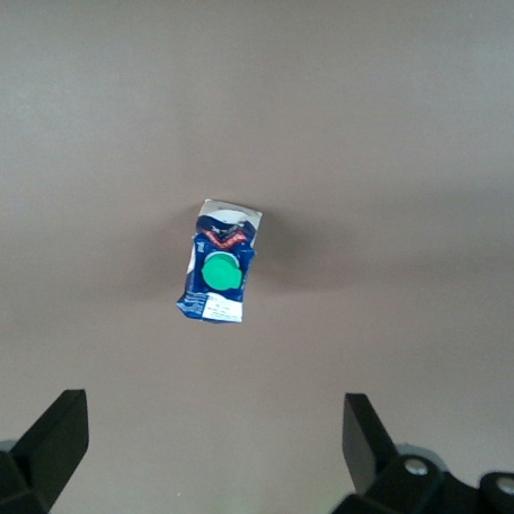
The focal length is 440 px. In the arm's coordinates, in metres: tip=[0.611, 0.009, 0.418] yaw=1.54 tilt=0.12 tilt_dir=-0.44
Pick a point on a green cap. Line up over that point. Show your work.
Green cap: at (221, 272)
Spot straight below the gripper: (246, 252)
Offset right in the image ≈ -0.022 m
Offset up in the image ≈ -0.014 m
Image right, in the arm's axes = (cos(yaw), sin(yaw)) = (cos(1.54), sin(1.54)) = (0.031, 1.000)
Image up, in the arm's axes = (-sin(yaw), cos(yaw)) = (-1.000, 0.031)
Move = offset right × image right + offset up × image up = -0.022 × (0.031, 1.000) + (-0.014) × (-1.000, 0.031) = (0.013, -0.022) m
New position = tip + move = (0.611, 0.009) + (0.013, -0.022) = (0.624, -0.013) m
Distance to move = √(0.013² + (-0.022)²) = 0.026 m
Lined up already (within 0.02 m)? 0.026 ≥ 0.02, so no
